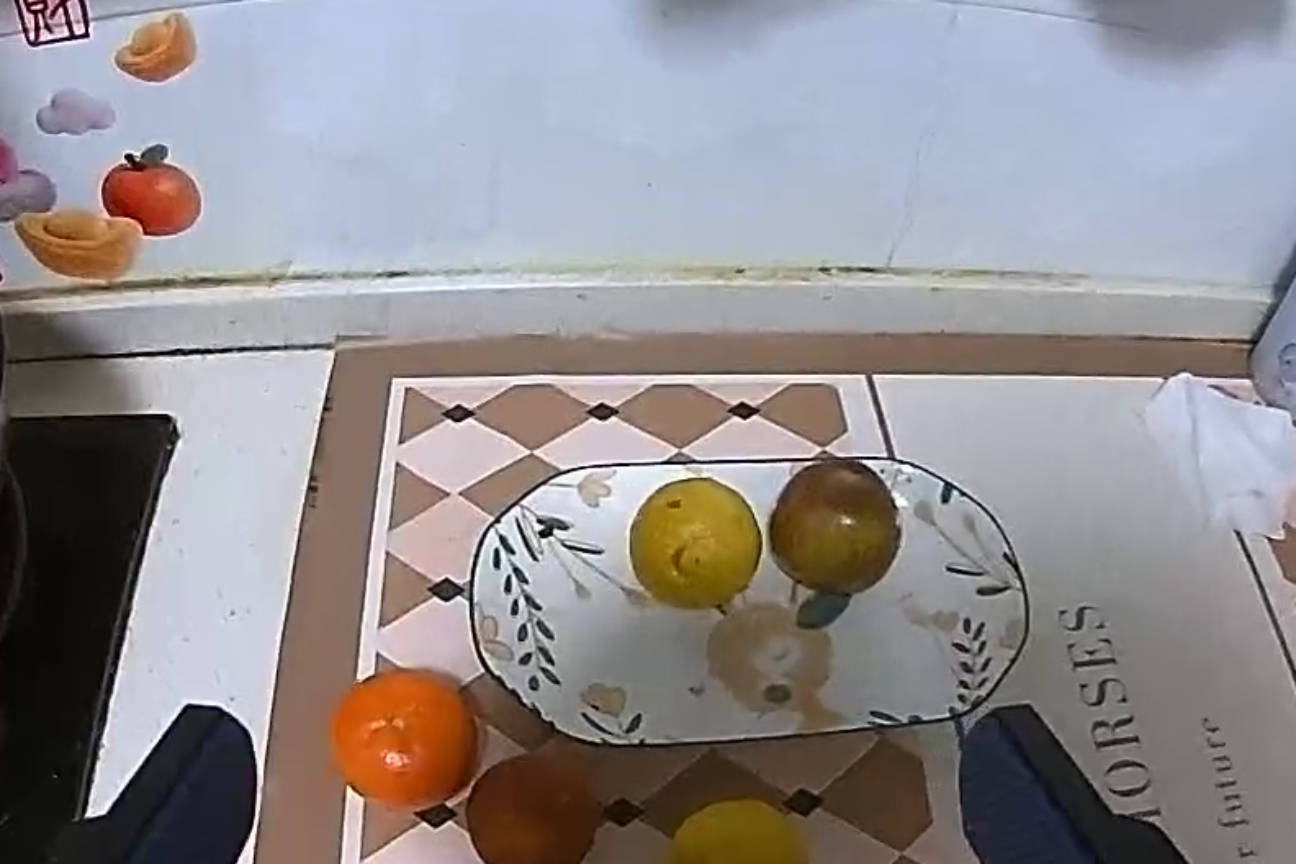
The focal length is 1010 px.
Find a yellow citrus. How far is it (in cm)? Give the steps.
Location: (696, 540)
Edge pixels: (629, 543), (761, 543)
Span in the image = 761 - 629 = 132 px
Real span ~ 6.2 cm
Depth = focal length * real span / span in the image = 1010 * 6.2 / 132 = 47.4 cm
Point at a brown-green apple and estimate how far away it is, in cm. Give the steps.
Location: (835, 524)
Edge pixels: (777, 498), (896, 557)
Span in the image = sqrt((896 - 777)**2 + (557 - 498)**2) = 133 px
Real span ~ 6.3 cm
Depth = focal length * real span / span in the image = 1010 * 6.3 / 133 = 47.8 cm
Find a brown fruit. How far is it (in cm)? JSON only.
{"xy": [535, 819], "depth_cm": 37.2}
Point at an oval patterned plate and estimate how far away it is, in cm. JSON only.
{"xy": [958, 652], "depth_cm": 46.5}
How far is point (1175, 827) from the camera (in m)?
0.409
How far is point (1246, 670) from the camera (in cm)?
46.6
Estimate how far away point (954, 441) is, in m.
0.570
